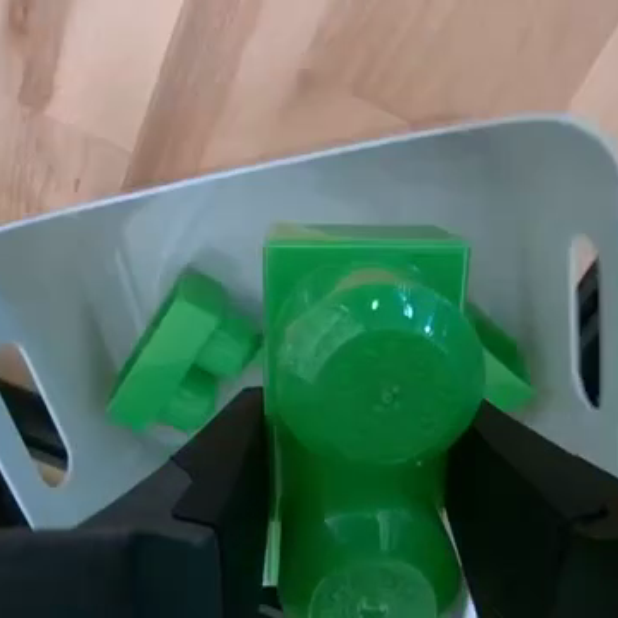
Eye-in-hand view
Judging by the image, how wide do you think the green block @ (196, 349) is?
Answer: The span of the green block @ (196, 349) from edge to edge is 37 mm.
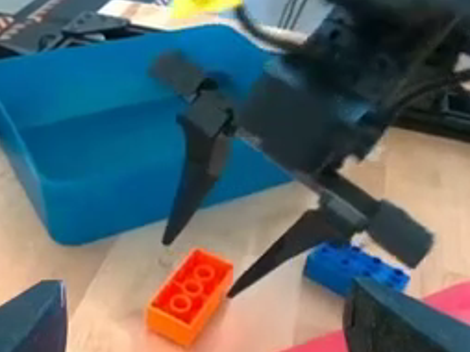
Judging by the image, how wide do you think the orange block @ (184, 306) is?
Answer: The span of the orange block @ (184, 306) from edge to edge is 37 mm.
